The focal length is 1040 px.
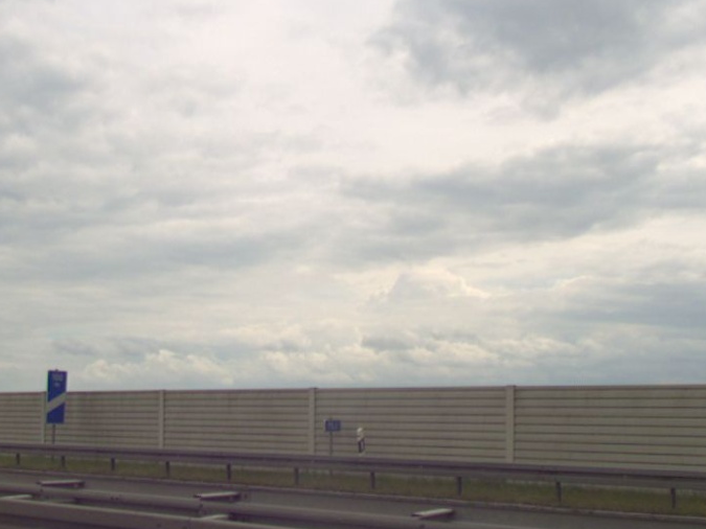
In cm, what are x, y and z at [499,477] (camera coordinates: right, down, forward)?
(264, 381, 1932)

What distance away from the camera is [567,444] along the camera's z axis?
812 inches

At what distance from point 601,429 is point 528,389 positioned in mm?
1634

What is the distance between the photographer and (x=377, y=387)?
23197 mm

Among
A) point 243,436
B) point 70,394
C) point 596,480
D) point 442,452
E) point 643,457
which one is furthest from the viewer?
point 70,394

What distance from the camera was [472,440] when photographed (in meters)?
21.7

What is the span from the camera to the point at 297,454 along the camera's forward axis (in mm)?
24172

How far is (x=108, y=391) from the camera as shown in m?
28.3

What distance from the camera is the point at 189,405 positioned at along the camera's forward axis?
2642 centimetres

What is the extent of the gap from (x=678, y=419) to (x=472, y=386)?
4149mm

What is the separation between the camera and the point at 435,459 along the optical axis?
22185 millimetres

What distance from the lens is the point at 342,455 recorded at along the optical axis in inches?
925

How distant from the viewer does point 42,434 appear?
97.4 ft

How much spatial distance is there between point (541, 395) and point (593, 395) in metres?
1.05

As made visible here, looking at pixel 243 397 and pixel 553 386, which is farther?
pixel 243 397

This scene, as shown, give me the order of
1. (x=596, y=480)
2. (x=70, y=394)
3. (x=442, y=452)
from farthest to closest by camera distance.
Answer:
1. (x=70, y=394)
2. (x=442, y=452)
3. (x=596, y=480)

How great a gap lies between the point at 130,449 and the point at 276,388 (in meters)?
3.92

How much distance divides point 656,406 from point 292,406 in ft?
27.7

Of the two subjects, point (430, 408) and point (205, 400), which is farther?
point (205, 400)

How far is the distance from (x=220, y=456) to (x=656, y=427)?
9328 millimetres

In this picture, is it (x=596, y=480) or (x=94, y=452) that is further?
(x=94, y=452)

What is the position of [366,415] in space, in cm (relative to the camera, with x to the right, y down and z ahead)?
(28, 329, 2332)

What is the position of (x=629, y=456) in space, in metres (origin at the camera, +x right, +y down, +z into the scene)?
(5.08, 3.51, 19.93)
